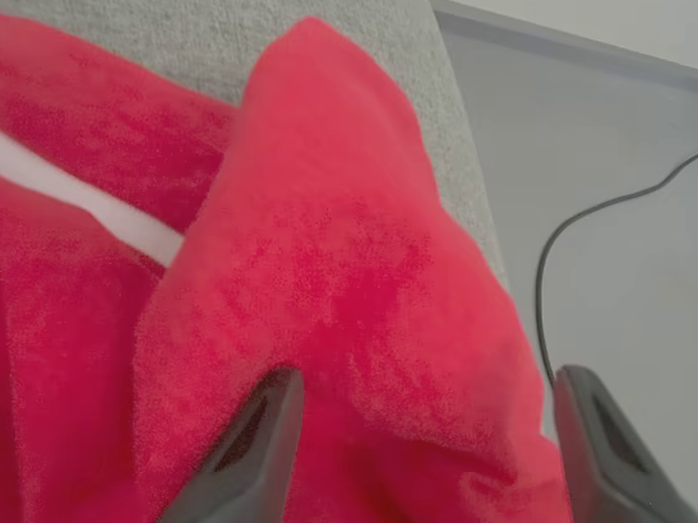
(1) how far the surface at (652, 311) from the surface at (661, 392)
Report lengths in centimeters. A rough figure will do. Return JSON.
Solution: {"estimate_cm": 10}
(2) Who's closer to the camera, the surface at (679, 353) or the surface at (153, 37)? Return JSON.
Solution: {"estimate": "surface at (153, 37)"}
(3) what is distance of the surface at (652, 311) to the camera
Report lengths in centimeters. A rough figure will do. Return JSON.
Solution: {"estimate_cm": 74}
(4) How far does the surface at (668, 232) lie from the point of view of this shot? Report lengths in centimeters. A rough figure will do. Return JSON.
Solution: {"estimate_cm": 80}
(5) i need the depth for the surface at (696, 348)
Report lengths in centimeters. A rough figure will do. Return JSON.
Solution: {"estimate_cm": 75}
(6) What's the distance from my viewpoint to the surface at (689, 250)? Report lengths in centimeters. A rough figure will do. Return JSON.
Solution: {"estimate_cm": 81}
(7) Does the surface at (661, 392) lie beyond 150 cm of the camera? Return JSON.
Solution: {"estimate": false}
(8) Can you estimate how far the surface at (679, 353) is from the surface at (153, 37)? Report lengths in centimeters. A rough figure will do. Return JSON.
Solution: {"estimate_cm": 73}
